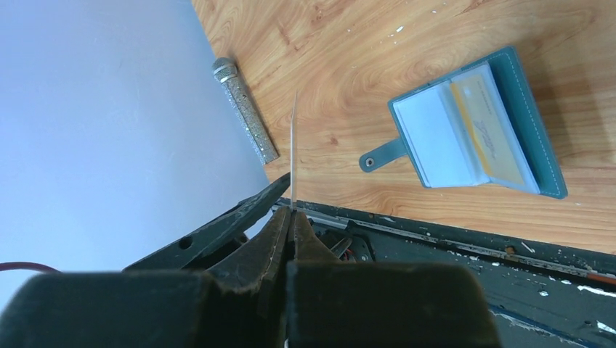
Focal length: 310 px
Which of the spot at (359, 284) and the spot at (232, 169) is at the greater distance from the camera?
=> The spot at (232, 169).
Depth difference? the spot at (347, 88) vs. the spot at (268, 264). Roughly is fine.
=> Approximately 30cm.
How far off is the spot at (184, 199) from whoever took this picture? Roughly is fine.
=> Approximately 74cm.
Give an estimate of the distance between the spot at (359, 284) and the spot at (347, 88). Roughly is fine.
=> Approximately 37cm.
